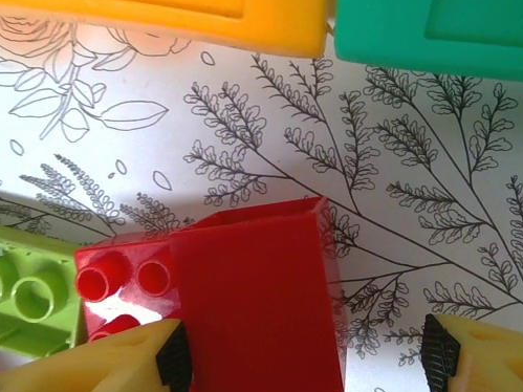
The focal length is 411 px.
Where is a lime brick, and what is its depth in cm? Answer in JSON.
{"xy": [17, 295], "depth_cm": 11.3}
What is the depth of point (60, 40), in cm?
11.9
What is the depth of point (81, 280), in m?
0.097
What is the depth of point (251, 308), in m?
0.084
